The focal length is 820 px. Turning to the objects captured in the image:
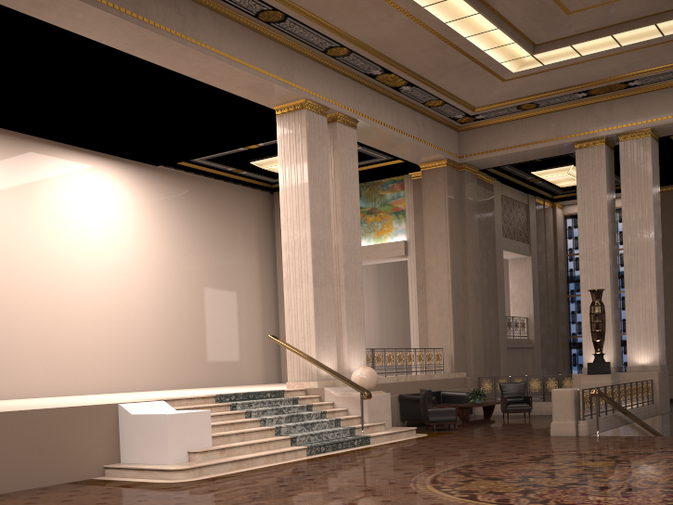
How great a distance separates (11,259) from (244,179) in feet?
24.1

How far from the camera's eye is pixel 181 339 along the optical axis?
798 inches

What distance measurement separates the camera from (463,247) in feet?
68.5

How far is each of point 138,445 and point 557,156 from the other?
1373 centimetres

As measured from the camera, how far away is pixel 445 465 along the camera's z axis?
33.8ft

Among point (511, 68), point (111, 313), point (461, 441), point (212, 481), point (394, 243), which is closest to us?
point (212, 481)

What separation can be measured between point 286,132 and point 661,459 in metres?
9.35

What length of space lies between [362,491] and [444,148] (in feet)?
43.2

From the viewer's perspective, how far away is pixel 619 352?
743 inches

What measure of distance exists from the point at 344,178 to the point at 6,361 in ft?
25.0

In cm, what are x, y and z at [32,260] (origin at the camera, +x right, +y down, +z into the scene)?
(-620, 19, 1718)

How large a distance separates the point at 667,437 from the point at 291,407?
619cm

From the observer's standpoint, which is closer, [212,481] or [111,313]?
[212,481]

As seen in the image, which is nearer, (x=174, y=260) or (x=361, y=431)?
(x=361, y=431)

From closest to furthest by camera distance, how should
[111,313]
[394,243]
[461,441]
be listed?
[461,441] < [111,313] < [394,243]

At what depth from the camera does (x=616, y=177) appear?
24.0m

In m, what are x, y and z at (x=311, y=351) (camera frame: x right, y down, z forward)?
(-0.47, 1.85, 15.33)

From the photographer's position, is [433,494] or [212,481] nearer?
[433,494]

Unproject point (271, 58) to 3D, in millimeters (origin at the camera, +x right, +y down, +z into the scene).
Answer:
(-1120, -3343, 15045)

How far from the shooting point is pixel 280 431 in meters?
12.6

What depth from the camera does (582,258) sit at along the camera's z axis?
1908 cm

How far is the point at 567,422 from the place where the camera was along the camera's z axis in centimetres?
1353

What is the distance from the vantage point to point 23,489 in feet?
32.0
